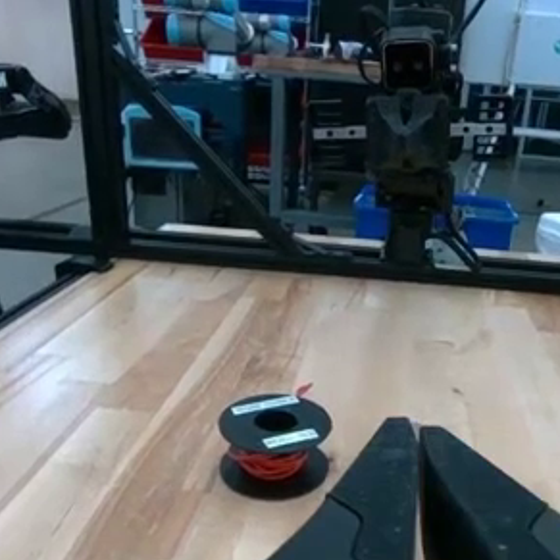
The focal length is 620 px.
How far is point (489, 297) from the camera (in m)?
0.711
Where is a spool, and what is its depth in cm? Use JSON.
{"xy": [272, 426], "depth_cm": 38.4}
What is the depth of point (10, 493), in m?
0.348
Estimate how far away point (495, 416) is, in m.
0.463
